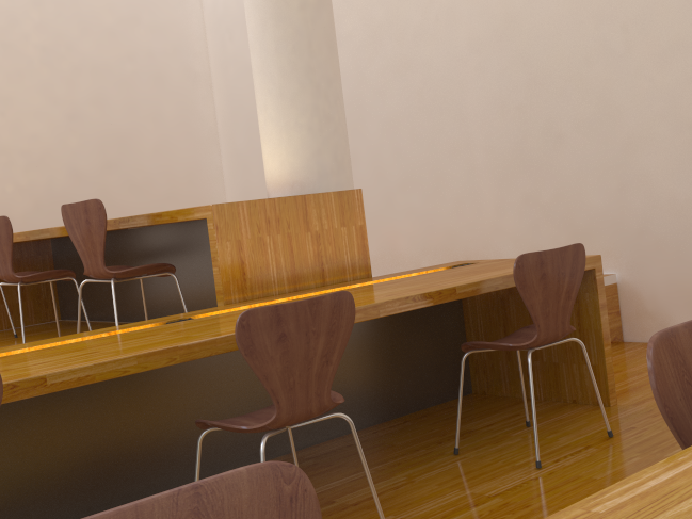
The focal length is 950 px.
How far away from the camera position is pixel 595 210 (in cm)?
523

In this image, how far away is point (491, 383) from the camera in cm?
424

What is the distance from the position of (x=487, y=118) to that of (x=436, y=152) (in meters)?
0.48

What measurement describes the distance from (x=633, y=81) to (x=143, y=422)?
3.16 m

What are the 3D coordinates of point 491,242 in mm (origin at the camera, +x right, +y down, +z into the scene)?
(890, -106, 5822)

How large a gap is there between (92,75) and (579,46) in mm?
3786

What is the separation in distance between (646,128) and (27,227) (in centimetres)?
431

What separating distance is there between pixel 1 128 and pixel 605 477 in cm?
523

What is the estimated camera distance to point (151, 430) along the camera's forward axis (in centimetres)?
326

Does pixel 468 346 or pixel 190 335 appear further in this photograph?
pixel 468 346

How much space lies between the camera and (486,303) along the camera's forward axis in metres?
4.20

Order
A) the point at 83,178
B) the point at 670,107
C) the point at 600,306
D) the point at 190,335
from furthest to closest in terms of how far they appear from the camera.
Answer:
the point at 83,178 → the point at 670,107 → the point at 600,306 → the point at 190,335

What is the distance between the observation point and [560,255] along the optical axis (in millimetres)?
3186

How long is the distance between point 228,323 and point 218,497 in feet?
6.78

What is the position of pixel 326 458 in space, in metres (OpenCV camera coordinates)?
(-0.07, 0.73, 3.51)

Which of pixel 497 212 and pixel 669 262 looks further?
pixel 497 212

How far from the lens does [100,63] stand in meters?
7.20

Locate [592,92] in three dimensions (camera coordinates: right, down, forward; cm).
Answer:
(134, -91, 515)

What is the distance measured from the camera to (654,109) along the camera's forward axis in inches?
192

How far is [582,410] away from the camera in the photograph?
3778 millimetres

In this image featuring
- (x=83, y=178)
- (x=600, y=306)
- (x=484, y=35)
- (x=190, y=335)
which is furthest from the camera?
(x=83, y=178)

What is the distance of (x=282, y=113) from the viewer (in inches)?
174

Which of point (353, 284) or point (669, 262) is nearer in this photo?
point (353, 284)
